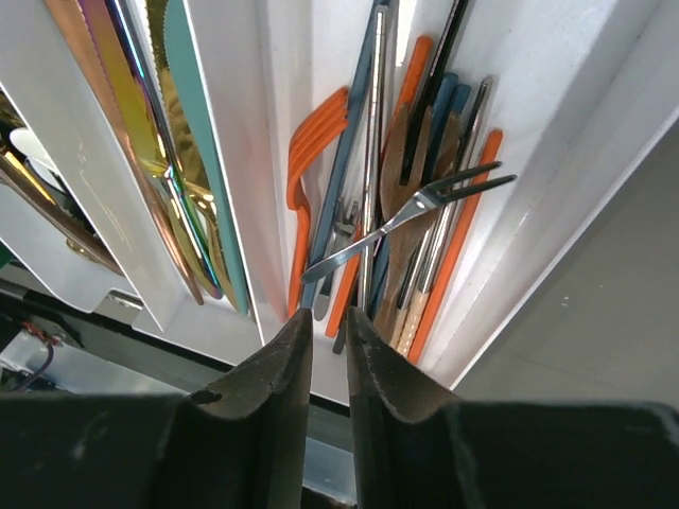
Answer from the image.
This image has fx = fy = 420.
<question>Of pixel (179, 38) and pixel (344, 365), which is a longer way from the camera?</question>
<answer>pixel (344, 365)</answer>
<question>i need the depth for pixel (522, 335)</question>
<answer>0.209 m</answer>
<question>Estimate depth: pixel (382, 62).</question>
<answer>0.117 m</answer>
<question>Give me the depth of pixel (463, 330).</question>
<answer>0.209 m</answer>
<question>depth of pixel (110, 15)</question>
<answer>0.134 m</answer>
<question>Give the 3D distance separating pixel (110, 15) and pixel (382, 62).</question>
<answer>0.092 m</answer>
